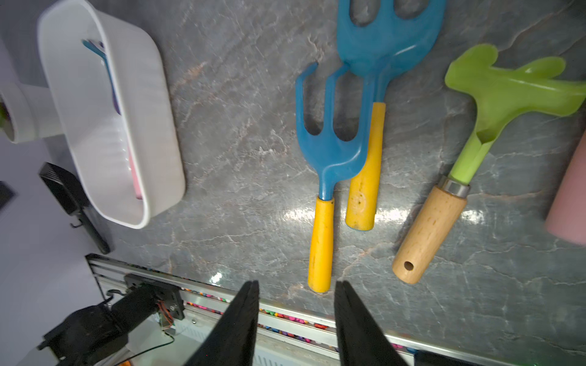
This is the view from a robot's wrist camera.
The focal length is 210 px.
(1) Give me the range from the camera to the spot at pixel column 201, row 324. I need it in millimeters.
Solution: Approximately 389 millimeters.
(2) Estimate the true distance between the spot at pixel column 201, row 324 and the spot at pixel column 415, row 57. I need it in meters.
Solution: Around 0.49 meters, point to point.
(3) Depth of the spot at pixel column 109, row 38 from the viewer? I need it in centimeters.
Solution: Roughly 20 centimeters.
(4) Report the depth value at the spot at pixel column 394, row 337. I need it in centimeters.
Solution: It's roughly 22 centimeters from the lens.
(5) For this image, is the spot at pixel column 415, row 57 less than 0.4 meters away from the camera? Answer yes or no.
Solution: yes
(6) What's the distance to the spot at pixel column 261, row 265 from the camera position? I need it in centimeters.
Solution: Estimated at 28 centimeters.
